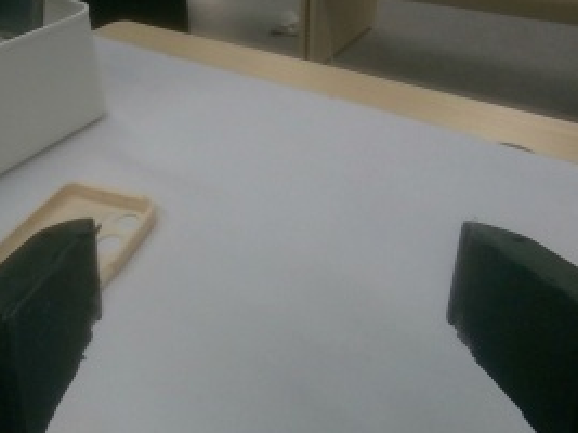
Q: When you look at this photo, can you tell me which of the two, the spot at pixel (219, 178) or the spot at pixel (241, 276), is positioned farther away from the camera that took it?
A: the spot at pixel (219, 178)
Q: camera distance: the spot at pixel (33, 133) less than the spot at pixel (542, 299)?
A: no
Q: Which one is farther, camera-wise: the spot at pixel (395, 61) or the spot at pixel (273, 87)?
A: the spot at pixel (395, 61)
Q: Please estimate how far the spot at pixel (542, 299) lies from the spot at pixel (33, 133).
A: 37.4 cm
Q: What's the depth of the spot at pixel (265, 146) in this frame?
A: 37.5 cm
